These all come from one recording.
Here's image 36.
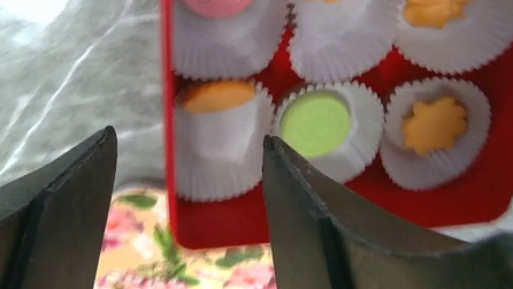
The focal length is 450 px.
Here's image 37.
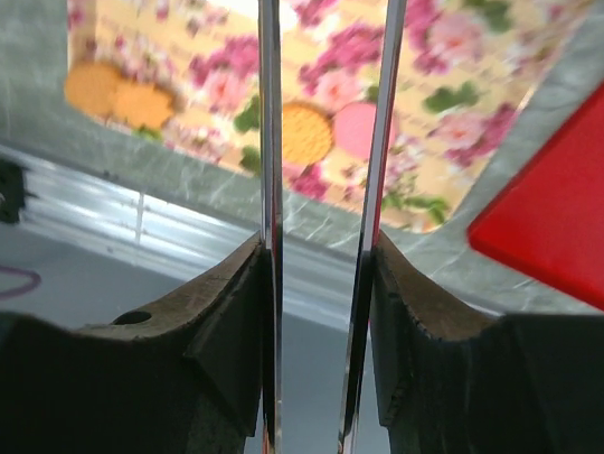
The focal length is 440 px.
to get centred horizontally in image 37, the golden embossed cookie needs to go right.
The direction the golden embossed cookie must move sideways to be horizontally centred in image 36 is left.
